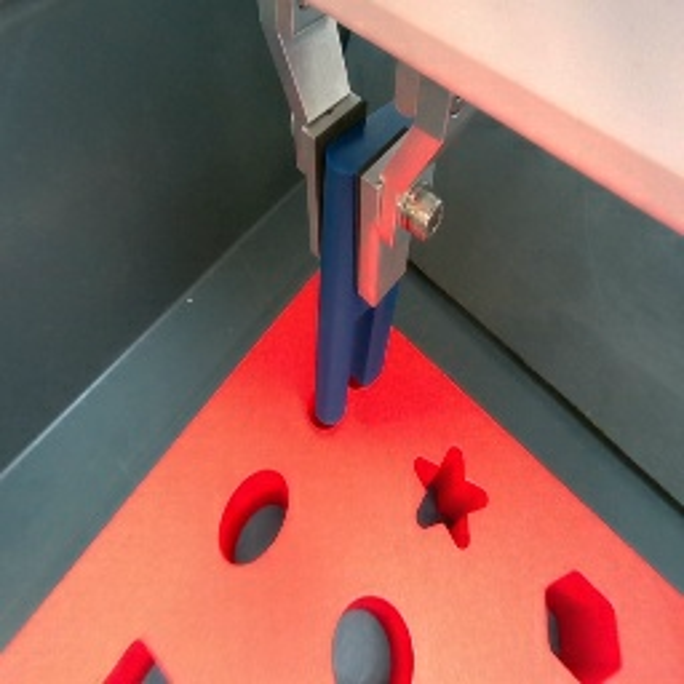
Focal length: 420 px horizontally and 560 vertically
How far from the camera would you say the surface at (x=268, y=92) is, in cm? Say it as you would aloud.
twenty-nine centimetres

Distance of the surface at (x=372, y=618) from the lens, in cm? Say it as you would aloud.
twenty-two centimetres

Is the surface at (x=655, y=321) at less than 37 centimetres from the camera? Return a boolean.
true

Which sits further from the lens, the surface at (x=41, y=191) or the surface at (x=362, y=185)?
the surface at (x=41, y=191)

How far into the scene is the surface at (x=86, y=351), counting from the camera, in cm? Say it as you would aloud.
twenty-six centimetres

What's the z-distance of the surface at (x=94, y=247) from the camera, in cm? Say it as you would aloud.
twenty-four centimetres

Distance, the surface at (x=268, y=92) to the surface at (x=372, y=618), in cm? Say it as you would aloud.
twenty-six centimetres

